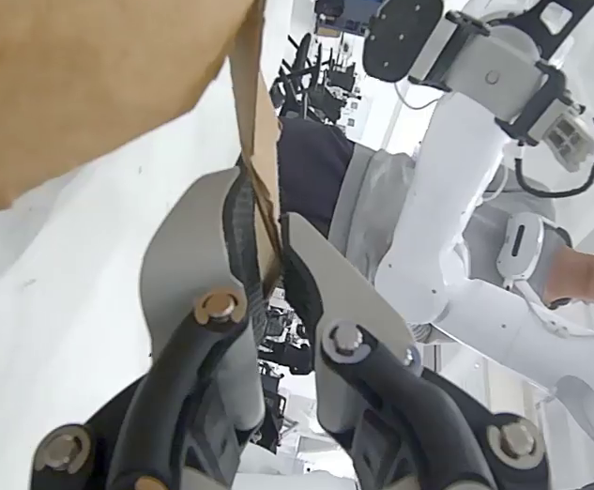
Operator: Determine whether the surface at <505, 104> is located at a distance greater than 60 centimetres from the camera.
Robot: Nope.
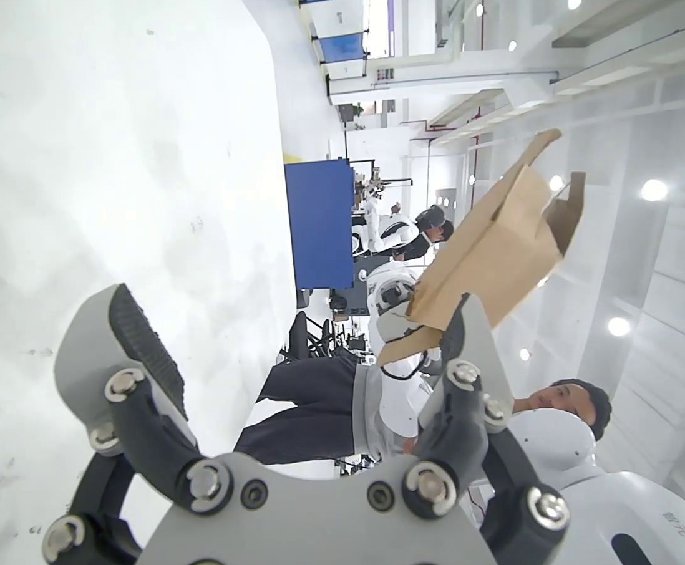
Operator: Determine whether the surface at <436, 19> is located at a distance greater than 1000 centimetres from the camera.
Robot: Nope.
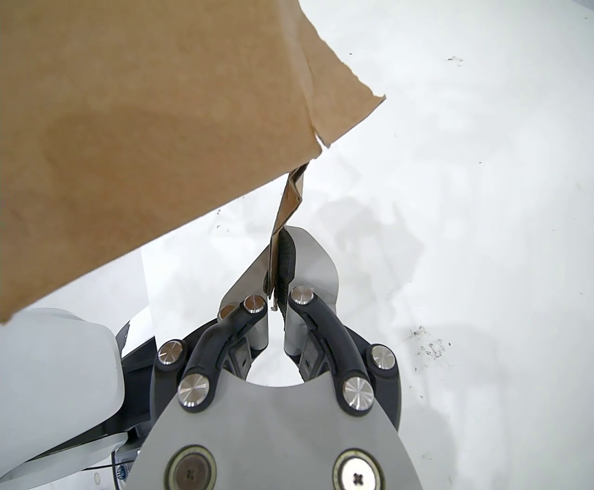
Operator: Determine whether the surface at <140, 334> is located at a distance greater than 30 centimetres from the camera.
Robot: Yep.
